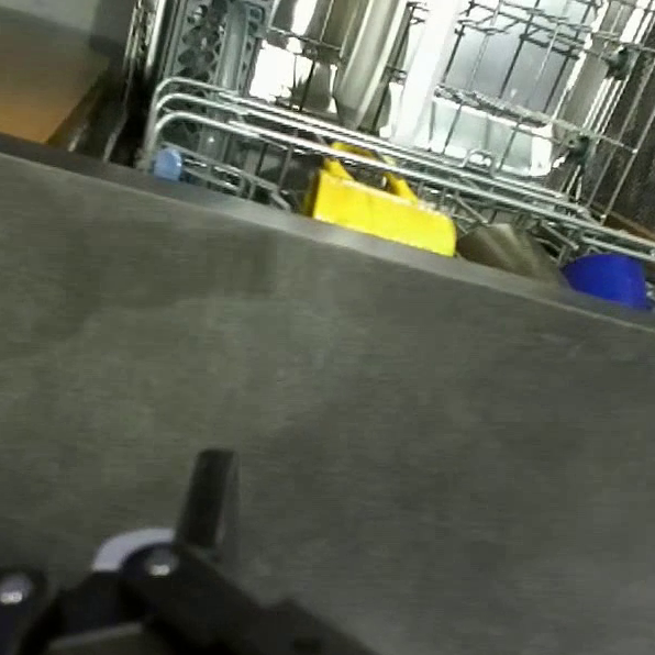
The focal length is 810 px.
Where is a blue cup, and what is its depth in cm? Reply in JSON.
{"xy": [602, 273], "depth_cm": 57.9}
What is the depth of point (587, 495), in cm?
42.9
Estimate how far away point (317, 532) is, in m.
0.415
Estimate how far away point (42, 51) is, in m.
0.834
